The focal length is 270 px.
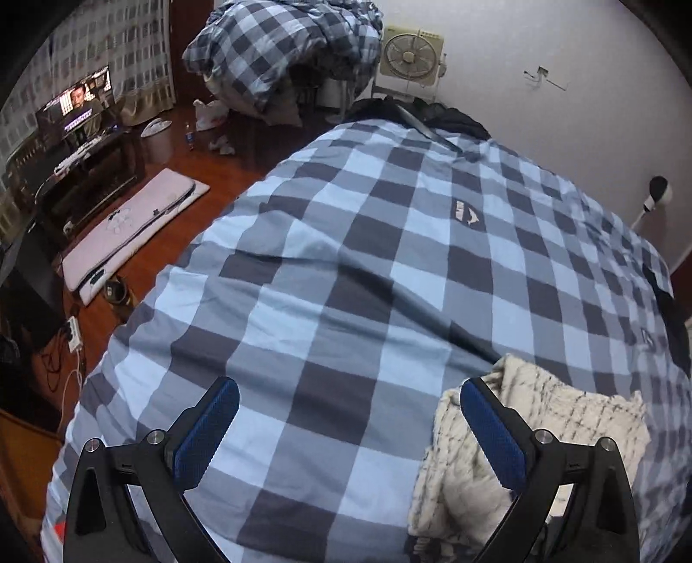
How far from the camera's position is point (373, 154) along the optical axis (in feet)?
1.816

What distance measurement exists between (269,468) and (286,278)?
22.9cm

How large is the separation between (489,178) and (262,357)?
65.7cm

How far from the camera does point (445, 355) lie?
0.979ft

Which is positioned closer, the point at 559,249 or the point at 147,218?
the point at 559,249

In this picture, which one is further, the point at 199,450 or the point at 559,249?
the point at 559,249

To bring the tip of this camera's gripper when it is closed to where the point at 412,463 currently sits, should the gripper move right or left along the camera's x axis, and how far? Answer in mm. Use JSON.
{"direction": "right", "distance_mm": 64}

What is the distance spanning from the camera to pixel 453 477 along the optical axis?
0.199m

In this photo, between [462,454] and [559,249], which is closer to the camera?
[462,454]

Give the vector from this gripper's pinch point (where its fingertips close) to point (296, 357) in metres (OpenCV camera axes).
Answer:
(-0.058, 0.027, 0.148)

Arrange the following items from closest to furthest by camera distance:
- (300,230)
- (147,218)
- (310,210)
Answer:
1. (300,230)
2. (310,210)
3. (147,218)

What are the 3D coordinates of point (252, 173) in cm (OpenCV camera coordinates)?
(-56.1, -71.9, 132.6)

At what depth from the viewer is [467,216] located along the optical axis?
0.468 m

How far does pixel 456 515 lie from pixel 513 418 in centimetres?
19.6

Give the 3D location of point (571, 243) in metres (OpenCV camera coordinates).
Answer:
(0.551, -0.142, 0.488)

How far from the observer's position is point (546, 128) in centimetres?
125.0

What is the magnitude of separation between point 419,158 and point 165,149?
6.151ft

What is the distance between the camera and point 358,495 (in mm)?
213

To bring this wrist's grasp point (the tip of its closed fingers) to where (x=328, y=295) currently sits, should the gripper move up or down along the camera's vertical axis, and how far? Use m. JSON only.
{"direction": "up", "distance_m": 0.041}

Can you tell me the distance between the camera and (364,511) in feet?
0.669

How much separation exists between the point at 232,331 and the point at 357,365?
149 mm

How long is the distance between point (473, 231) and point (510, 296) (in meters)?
0.143

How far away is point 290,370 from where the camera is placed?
269 mm

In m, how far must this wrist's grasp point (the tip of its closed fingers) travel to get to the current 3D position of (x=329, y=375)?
0.152

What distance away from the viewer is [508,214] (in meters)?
0.501

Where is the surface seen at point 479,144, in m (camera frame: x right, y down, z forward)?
(0.397, -0.480, 0.654)

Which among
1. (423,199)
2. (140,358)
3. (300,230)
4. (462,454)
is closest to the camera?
(462,454)
